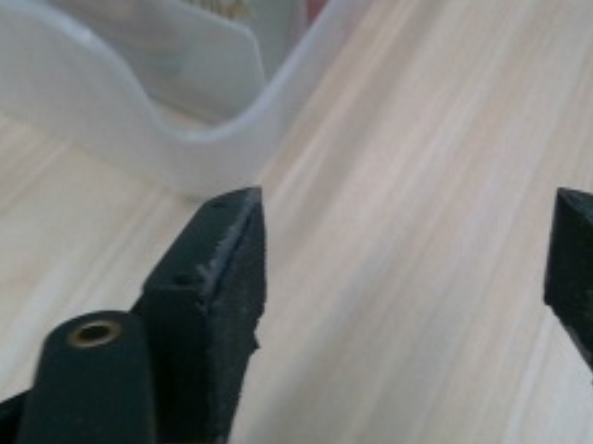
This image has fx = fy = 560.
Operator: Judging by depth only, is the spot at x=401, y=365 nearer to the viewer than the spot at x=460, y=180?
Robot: Yep
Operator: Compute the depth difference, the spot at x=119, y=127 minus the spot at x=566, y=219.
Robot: 7.4 cm
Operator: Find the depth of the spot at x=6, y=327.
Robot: 18.6 cm
